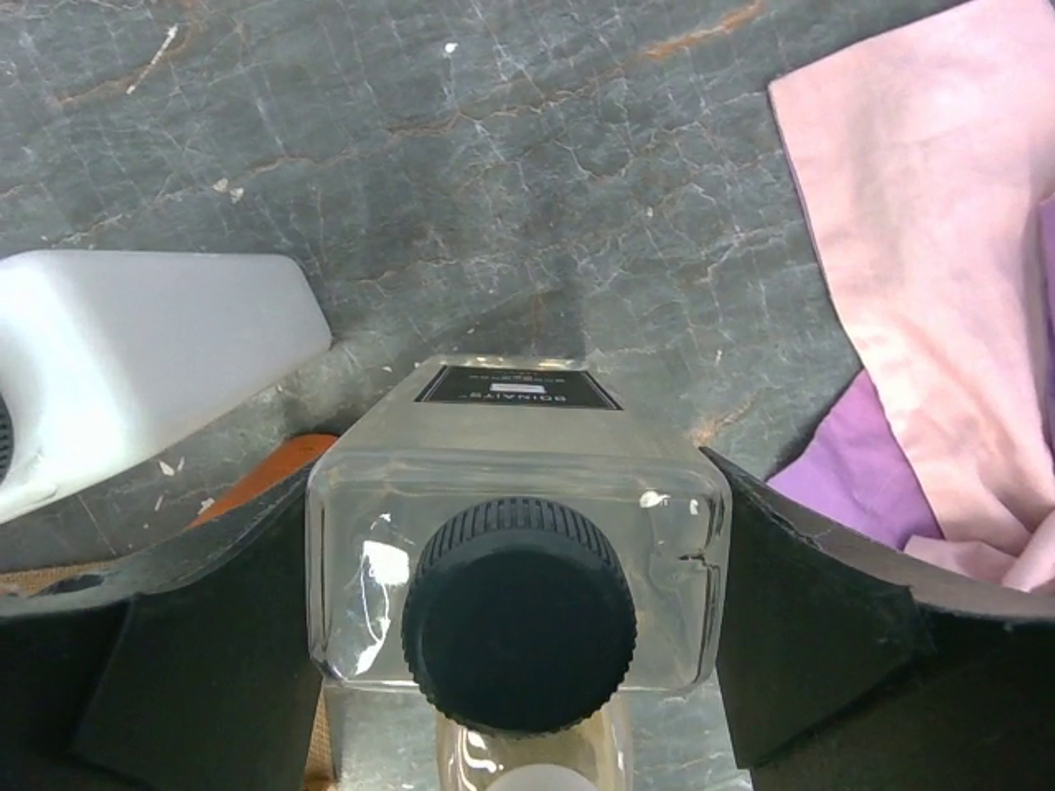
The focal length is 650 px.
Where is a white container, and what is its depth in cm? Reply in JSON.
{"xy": [129, 350], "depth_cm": 12.8}
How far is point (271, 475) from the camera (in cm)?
24.8
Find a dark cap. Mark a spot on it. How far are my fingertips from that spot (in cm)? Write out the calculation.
Where the fingertips would meet: at (519, 470), depth ≈ 14.9 cm
Dark cap: at (518, 610), depth ≈ 8.2 cm
Forward = object depth - fingertip depth = 8.2 - 14.9 = -6.7 cm
Right of the fingertips ≈ 0.1 cm
Down from the fingertips ≈ 1.0 cm
Straight-line distance = sqrt(forward^2 + right^2 + down^2) = sqrt((-6.7)^2 + 0.1^2 + 1.0^2) = 6.8 cm
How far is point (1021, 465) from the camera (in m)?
0.295
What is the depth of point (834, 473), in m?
0.305
